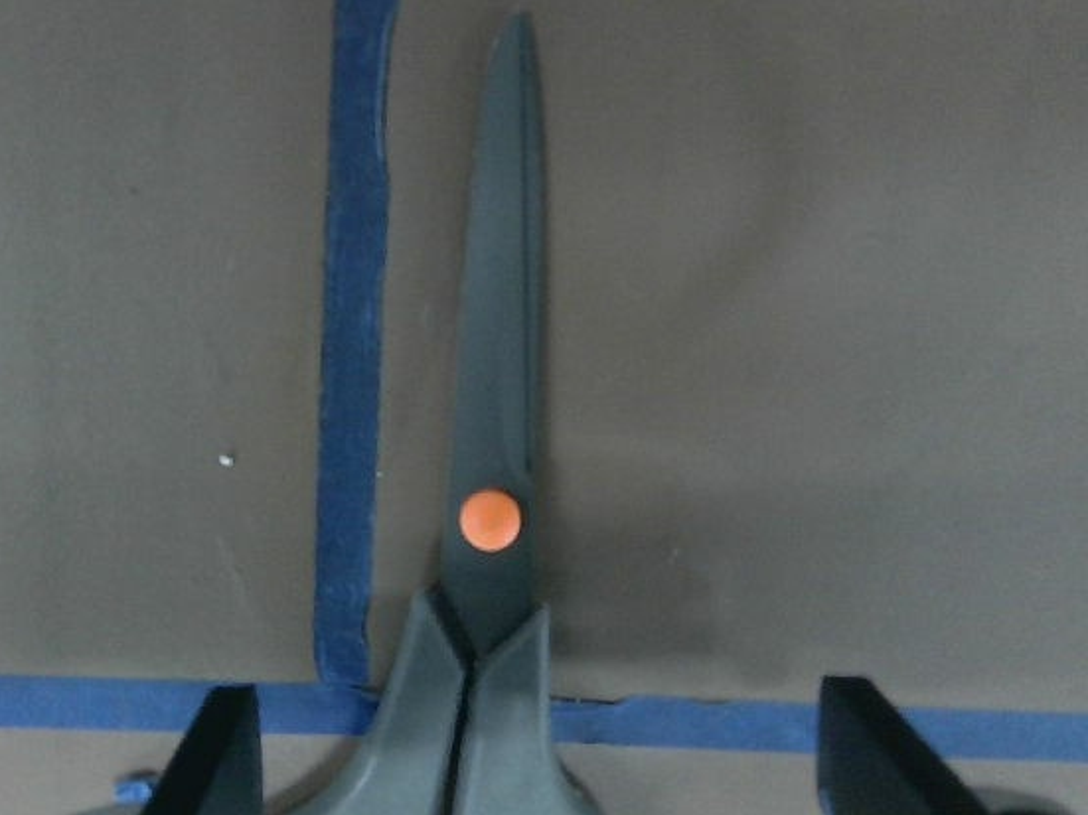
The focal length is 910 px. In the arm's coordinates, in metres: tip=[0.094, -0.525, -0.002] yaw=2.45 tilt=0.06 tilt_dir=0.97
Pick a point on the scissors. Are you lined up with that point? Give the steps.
Scissors: at (453, 768)
Where the gripper would land: (531, 703)
Gap right in the image ≈ -0.014 m
Gap up in the image ≈ -0.014 m
Image right, in the arm's axes = (cos(yaw), sin(yaw)) = (cos(2.45), sin(2.45)) = (-0.770, 0.638)
Image up, in the arm's axes = (-sin(yaw), cos(yaw)) = (-0.638, -0.770)
Move = gap right × image right + gap up × image up = -0.014 × (-0.770, 0.638) + (-0.014) × (-0.638, -0.770) = (0.020, 0.002) m
New position = tip + move = (0.094, -0.525) + (0.020, 0.002) = (0.114, -0.523) m
Length of the move = √(0.020² + 0.002²) = 0.02010 m
Lined up (within 0.02 m)? 0.02010 ≥ 0.02, so no
